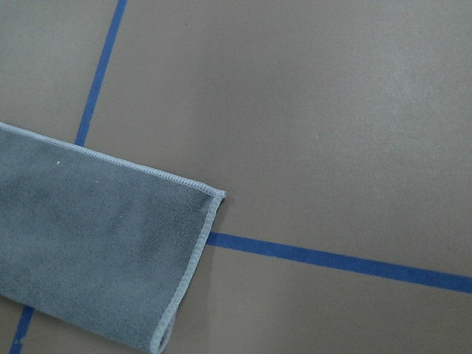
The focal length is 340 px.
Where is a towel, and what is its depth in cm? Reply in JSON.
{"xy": [104, 232], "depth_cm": 27.4}
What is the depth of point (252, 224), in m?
0.25
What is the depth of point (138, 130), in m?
0.30
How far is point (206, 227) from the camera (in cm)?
25.9
